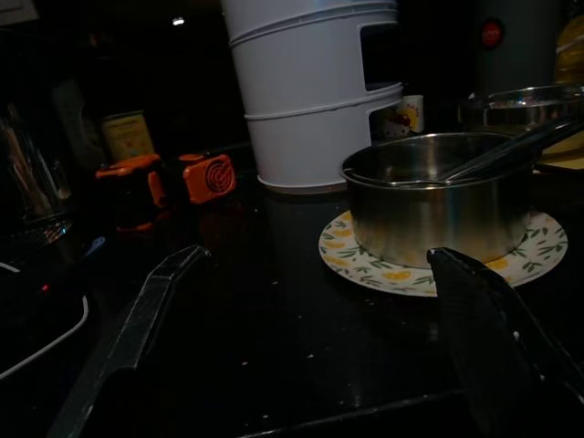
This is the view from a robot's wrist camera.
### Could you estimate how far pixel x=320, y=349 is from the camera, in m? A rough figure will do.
0.23

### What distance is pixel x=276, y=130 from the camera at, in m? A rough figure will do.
0.49

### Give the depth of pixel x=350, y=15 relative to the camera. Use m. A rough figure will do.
0.43

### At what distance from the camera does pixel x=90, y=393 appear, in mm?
60

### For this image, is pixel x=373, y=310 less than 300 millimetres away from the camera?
Yes

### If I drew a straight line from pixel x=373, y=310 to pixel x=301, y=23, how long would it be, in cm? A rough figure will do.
34

